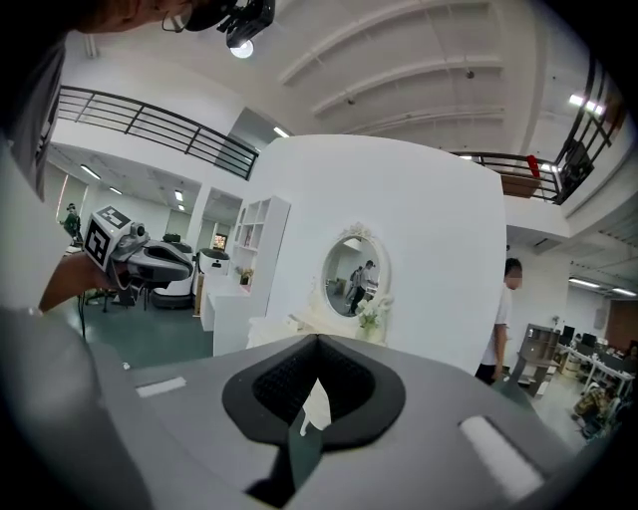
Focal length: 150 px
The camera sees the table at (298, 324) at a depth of 106.0 centimetres.
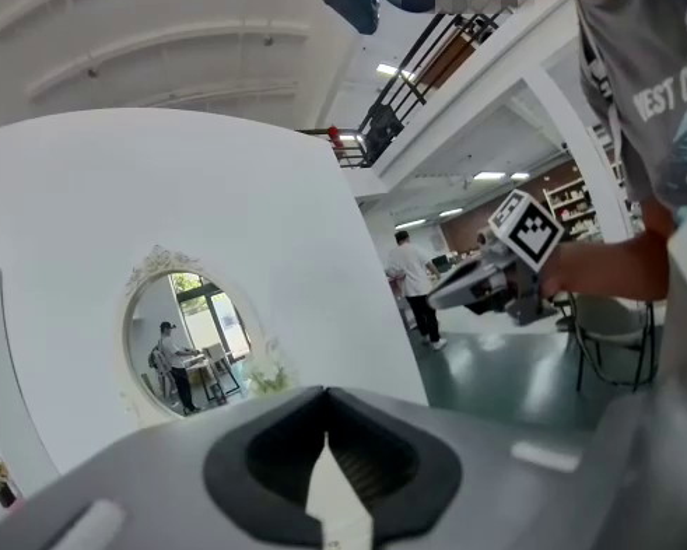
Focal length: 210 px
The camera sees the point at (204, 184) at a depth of 75.9 centimetres.
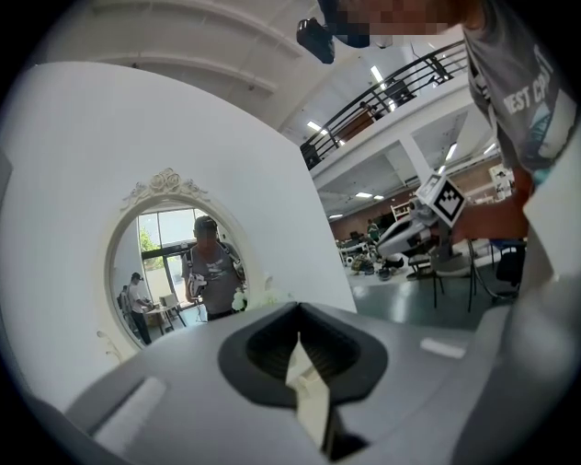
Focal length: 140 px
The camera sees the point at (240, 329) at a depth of 6.2 centimetres.
